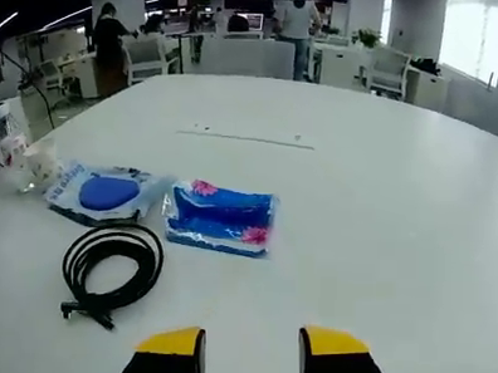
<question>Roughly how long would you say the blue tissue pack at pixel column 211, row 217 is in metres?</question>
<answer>0.14 m.</answer>
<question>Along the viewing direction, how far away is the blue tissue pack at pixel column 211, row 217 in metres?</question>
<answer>I'd estimate 0.32 m.</answer>
